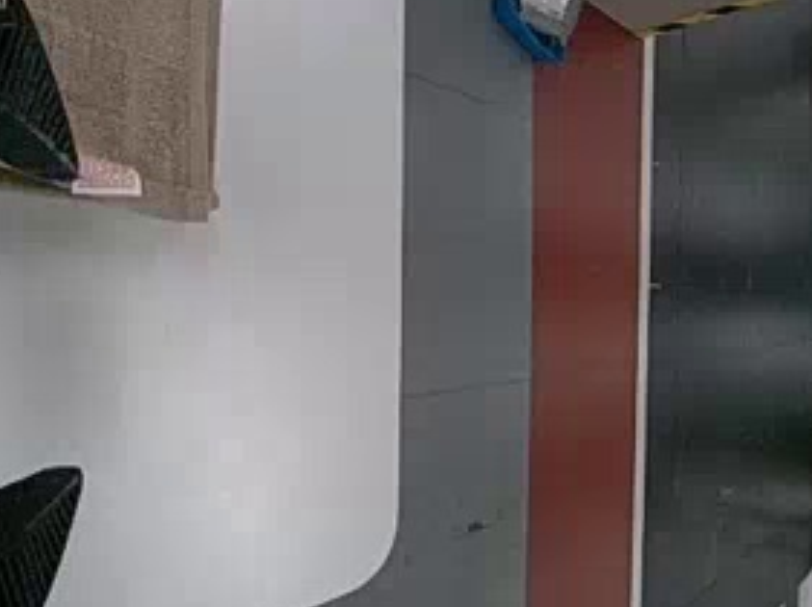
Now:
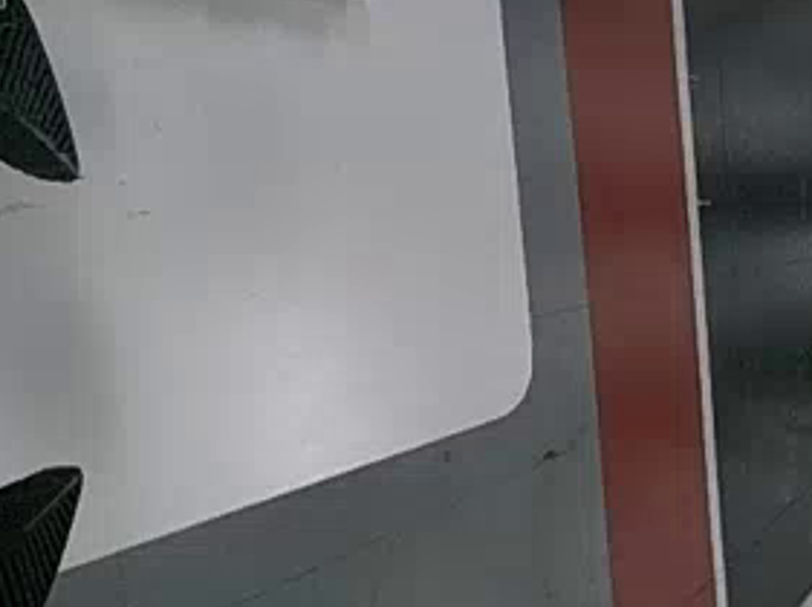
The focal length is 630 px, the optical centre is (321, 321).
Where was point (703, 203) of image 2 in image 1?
[654, 286]
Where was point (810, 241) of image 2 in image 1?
[753, 329]
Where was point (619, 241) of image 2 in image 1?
[568, 316]
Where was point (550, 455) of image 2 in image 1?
[476, 526]
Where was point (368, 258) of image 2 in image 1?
[203, 423]
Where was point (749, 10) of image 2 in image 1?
[715, 104]
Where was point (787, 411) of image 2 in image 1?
[716, 494]
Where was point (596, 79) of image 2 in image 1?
[562, 156]
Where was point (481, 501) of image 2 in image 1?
[399, 570]
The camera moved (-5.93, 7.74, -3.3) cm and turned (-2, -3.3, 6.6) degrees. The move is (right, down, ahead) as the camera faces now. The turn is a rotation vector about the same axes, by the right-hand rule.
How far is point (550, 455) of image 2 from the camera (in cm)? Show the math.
Match in image 1: (476, 526)
Lens distortion: small
Corrected for the turn = (476, 526) rotated by (2, 3.3, -6.6) degrees = (535, 484)
Parallax in y = 484 − 455 = 29 px
Pixels from centre = 484 − 321 = 163 px
Depth = (focal length × move down − pixels from centre × move ahead) / parallax = (630 × 7.74 − 163 × (-3.3)) / 29 = (4876.2 − (-537.9)) / 29 = 5414.1 / 29 = 186.7 cm
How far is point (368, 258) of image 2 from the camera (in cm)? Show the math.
Match in image 1: (203, 423)
Lens distortion: small
Corrected for the turn = (203, 423) rotated by (2, 3.3, -6.6) degrees = (252, 410)
Parallax in y = 410 − 258 = 152 px
Pixels from centre = 410 − 321 = 89 px
Depth = (focal length × move down − pixels from centre × move ahead) / parallax = (630 × 7.74 − 89 × (-3.3)) / 152 = (4876.2 − (-293.7)) / 152 = 5169.9 / 152 = 34.0 cm
